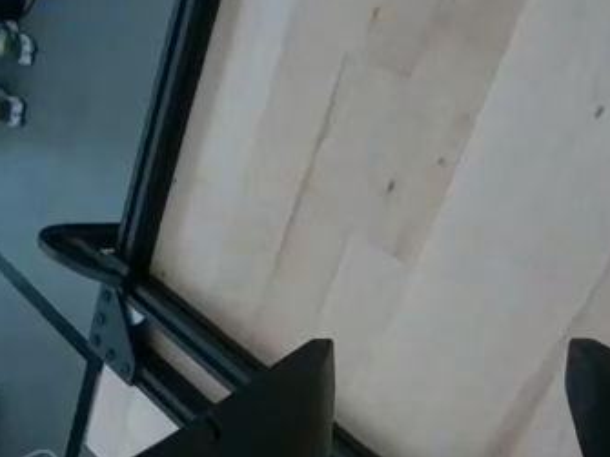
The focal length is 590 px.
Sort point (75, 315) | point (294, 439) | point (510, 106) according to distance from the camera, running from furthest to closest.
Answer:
point (75, 315), point (510, 106), point (294, 439)

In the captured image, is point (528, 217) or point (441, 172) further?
point (441, 172)

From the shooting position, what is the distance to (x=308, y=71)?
14.58 inches

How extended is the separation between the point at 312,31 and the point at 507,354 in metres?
0.222

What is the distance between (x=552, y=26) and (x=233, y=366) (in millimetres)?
277

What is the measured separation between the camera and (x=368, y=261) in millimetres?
345

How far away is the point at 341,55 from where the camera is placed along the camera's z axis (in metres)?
0.353

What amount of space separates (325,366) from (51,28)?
95.64 inches

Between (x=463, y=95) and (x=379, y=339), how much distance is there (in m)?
0.145

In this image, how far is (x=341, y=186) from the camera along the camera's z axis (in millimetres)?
356

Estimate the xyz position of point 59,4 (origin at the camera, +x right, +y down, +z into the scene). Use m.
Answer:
(-0.821, -0.759, 2.214)

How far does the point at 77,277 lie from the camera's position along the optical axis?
7.222ft

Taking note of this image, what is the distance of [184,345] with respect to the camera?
1.380 ft

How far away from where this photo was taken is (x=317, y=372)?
90mm

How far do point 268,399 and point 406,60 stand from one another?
0.911 ft

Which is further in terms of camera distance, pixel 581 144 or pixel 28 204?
pixel 28 204

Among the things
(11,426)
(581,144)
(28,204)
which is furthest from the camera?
(11,426)

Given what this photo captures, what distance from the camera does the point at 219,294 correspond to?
0.430m

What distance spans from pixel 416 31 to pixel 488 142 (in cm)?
7.6

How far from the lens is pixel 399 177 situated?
33.0 cm

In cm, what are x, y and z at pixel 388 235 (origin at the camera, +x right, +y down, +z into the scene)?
(4.9, 0.4, 33.5)

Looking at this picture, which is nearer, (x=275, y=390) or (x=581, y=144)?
(x=275, y=390)

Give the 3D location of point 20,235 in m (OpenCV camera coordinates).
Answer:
(-1.063, 0.034, 2.438)
